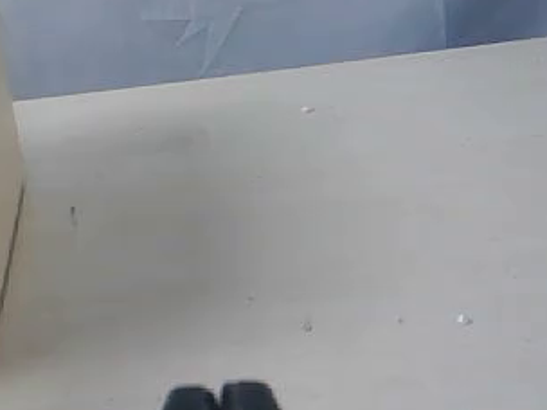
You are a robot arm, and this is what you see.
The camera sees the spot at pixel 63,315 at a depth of 44.5 centimeters.
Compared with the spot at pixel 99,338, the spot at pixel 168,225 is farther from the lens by 8.3 centimeters.
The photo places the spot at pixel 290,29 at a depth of 80.1 centimeters.
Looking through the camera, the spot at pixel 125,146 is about 59.9 centimeters away.
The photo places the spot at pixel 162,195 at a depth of 54.2 centimeters.
